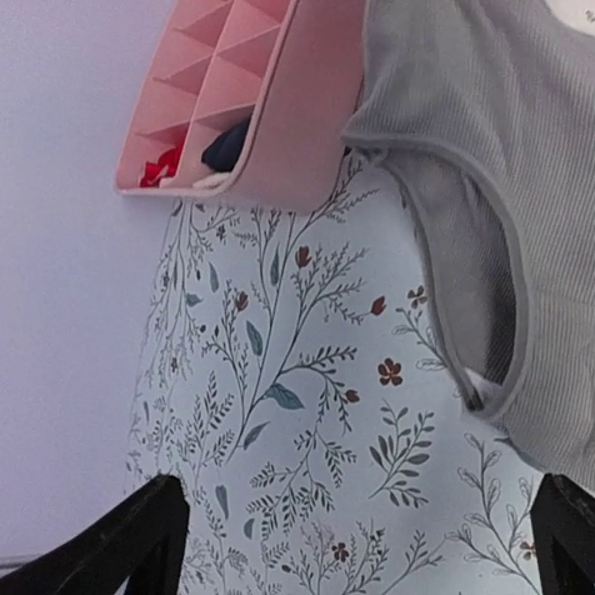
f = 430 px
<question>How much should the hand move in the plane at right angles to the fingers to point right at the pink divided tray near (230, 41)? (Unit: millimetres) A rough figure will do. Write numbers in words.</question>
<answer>one hundred five millimetres left / one hundred forty-one millimetres up</answer>
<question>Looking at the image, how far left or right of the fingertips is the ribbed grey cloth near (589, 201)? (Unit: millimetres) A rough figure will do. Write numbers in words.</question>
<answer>ninety-two millimetres right</answer>
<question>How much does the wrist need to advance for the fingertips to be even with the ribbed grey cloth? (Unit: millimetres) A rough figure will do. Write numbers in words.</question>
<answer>ninety-one millimetres</answer>
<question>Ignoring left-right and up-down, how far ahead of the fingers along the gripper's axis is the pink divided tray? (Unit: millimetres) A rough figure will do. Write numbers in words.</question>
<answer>two hundred ninety millimetres</answer>
